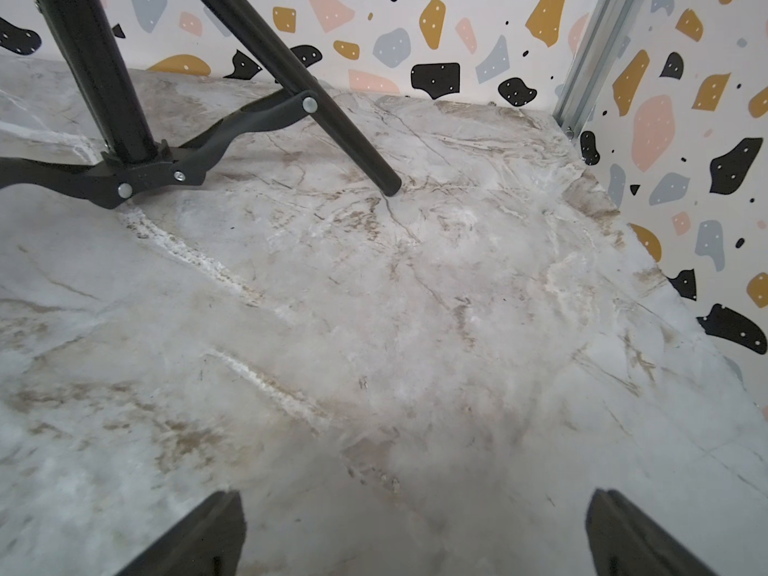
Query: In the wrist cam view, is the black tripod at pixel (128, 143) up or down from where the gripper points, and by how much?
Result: The black tripod at pixel (128, 143) is 6.9 centimeters up.
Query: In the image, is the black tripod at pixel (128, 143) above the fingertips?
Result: Yes.
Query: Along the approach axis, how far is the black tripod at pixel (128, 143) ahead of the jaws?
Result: 15.4 centimeters more.
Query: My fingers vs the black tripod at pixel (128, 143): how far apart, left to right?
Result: Roughly 16.2 centimeters to the left for the black tripod at pixel (128, 143).
